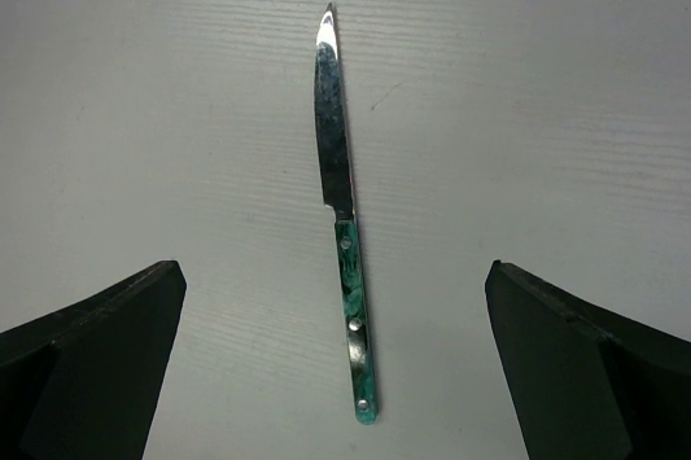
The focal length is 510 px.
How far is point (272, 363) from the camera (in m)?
0.308
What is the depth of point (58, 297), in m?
0.359
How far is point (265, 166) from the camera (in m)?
0.301
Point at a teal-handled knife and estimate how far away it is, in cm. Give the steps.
Location: (331, 125)
Endpoints: (320, 23), (364, 423)
Size in pixels = sqrt((364 - 320)^2 + (423 - 23)^2) = 402 px
Real size: about 22.4 cm
Depth = focal length * real size / size in pixels = 510 * 22.4 / 402 = 28.4 cm
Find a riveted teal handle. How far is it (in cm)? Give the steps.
Location: (366, 403)
Endpoints: (346, 221), (368, 423)
Size in pixels = sqrt((368 - 346)^2 + (423 - 221)^2) = 203 px
Real size: about 11.4 cm
Depth = focal length * real size / size in pixels = 510 * 11.4 / 203 = 28.6 cm
